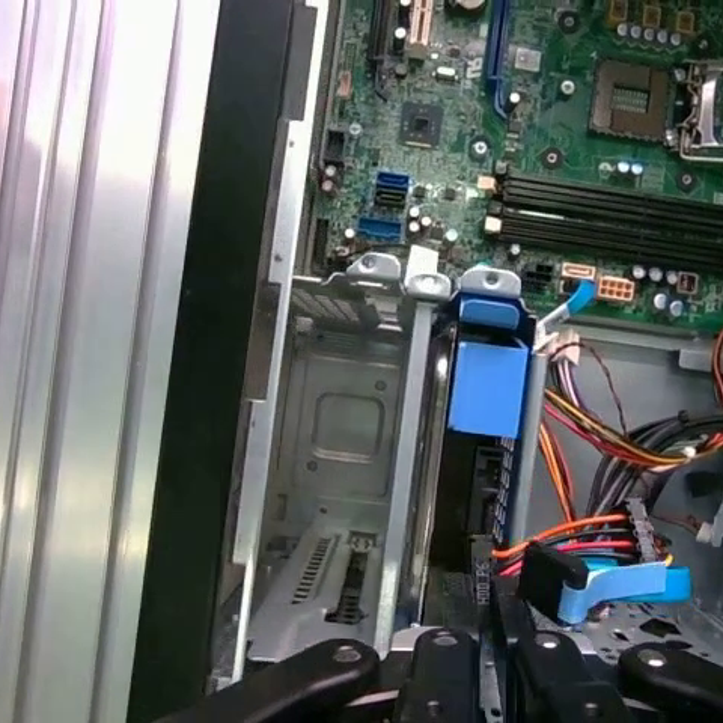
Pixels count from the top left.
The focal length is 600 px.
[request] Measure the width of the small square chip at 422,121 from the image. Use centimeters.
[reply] approximately 2 centimeters
